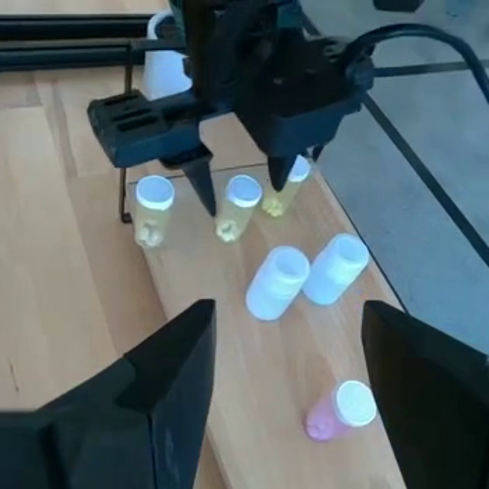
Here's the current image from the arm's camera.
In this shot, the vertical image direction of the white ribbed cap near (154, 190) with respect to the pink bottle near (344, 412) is up.
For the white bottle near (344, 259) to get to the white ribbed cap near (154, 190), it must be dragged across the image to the left.
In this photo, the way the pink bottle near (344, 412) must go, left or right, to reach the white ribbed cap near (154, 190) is left.
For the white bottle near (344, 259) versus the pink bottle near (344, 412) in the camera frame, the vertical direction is up.
